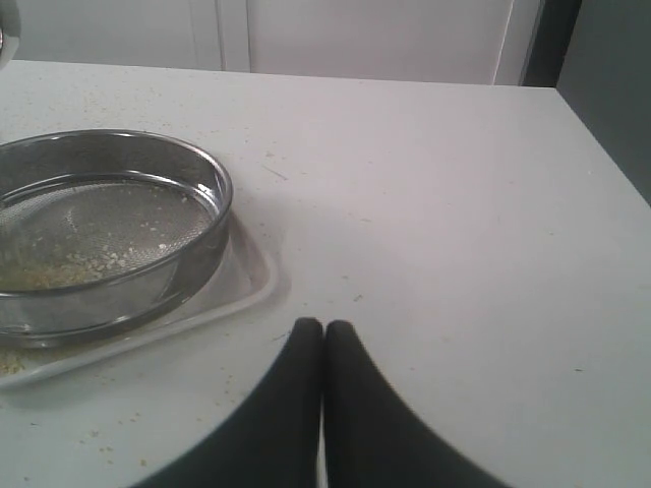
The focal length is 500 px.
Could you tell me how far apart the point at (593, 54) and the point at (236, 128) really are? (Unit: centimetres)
About 72.7 cm, straight-line.
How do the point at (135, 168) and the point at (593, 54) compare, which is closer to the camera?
The point at (135, 168) is closer.
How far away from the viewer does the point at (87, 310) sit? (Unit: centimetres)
The camera is 29.7 cm from the point at (87, 310).
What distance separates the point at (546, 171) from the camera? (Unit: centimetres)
Roughly 52.1 cm.
